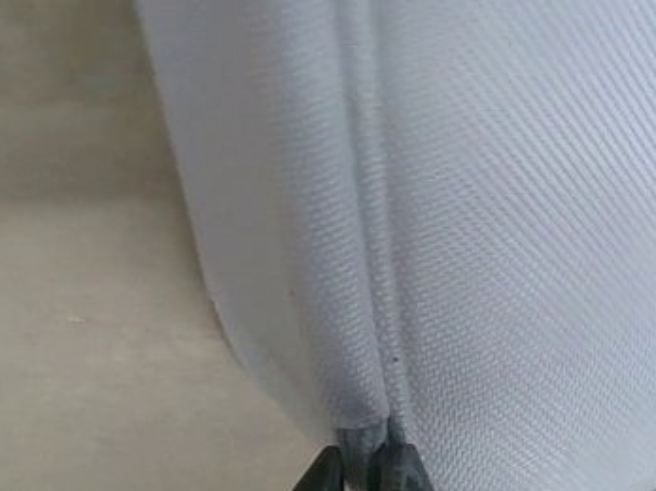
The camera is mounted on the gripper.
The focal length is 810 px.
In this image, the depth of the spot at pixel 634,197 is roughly 15 centimetres.
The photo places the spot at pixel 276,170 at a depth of 13 centimetres.
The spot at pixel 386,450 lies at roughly 14 centimetres from the camera.
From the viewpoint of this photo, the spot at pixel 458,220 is 13 centimetres away.
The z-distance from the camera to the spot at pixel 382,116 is 13 centimetres.
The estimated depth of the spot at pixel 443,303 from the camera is 14 centimetres.
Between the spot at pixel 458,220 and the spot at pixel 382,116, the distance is 2 centimetres.
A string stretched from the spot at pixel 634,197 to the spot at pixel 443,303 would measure 4 centimetres.
